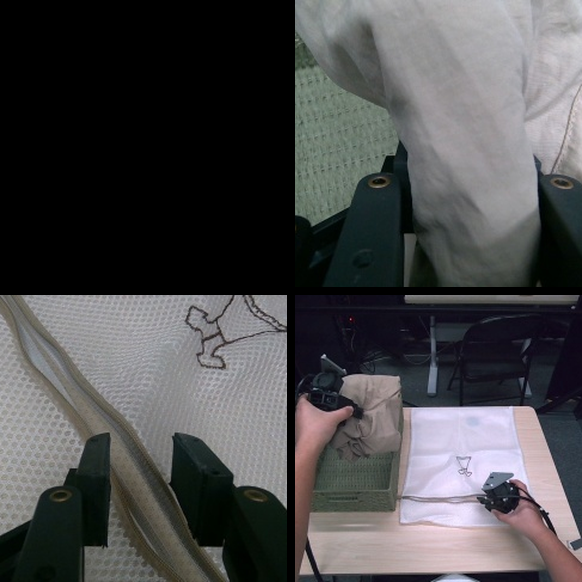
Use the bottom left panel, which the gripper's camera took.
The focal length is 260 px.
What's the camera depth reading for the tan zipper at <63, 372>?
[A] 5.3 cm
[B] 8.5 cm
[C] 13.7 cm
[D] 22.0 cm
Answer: [C] 13.7 cm
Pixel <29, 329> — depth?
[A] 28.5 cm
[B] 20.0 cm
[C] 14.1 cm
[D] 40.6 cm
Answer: [C] 14.1 cm
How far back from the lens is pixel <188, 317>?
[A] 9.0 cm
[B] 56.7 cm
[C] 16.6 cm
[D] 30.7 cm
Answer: [C] 16.6 cm
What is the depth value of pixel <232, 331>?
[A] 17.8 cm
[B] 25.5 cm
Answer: [A] 17.8 cm
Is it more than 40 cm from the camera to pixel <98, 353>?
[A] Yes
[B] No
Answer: [B] No
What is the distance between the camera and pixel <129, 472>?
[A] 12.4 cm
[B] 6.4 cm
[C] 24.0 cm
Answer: [A] 12.4 cm
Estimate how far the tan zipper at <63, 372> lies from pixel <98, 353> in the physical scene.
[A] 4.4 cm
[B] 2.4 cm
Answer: [B] 2.4 cm
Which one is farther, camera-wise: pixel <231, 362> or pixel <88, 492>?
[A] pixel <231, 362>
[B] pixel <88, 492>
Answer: [A] pixel <231, 362>
